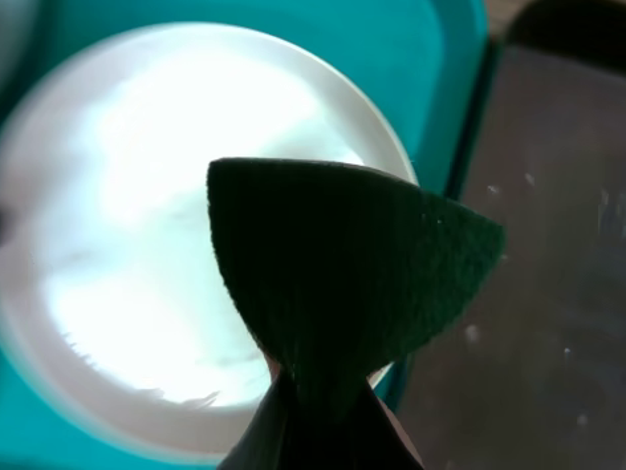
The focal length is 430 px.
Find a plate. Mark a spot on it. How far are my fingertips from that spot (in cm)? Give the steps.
Where the fingertips would meet: pixel (317, 387), depth ≈ 9.5 cm
Plate: pixel (120, 331), depth ≈ 20.2 cm
Ahead = object depth − fingertip depth = 20.2 − 9.5 = 10.7 cm
Right of the fingertips ≈ -9.3 cm
Down from the fingertips ≈ 1.3 cm
Distance = √(ahead² + right² + down²) = √(10.7² + (-9.3)² + 1.3²) = 14.2 cm
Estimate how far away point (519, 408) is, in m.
0.22
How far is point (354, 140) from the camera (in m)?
0.20
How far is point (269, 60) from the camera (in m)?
0.19
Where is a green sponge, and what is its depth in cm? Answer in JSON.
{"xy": [356, 256], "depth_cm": 8.0}
